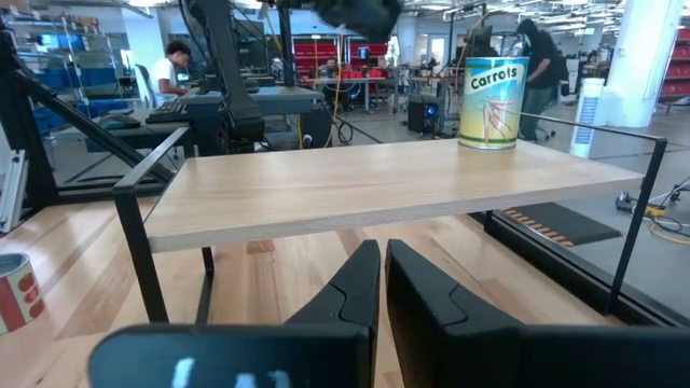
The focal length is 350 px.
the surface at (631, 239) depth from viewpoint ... 329 millimeters.
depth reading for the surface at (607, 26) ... 3840 millimeters.
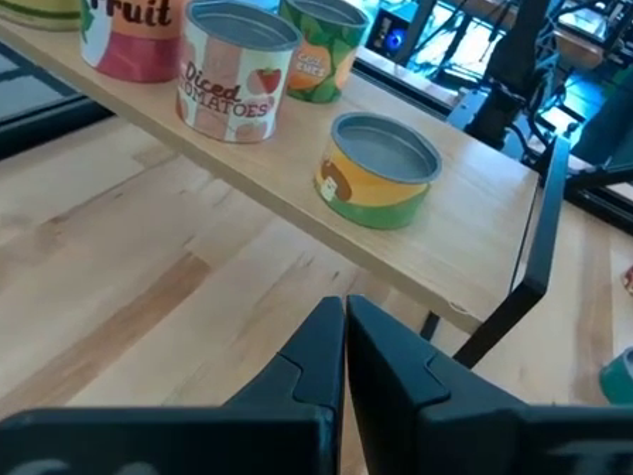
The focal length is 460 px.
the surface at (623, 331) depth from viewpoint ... 503 millimeters.
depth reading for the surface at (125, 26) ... 255 millimeters.
